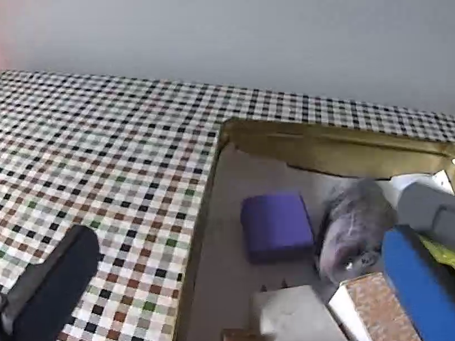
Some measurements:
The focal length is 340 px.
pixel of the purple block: x=278, y=227
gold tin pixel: x=339, y=148
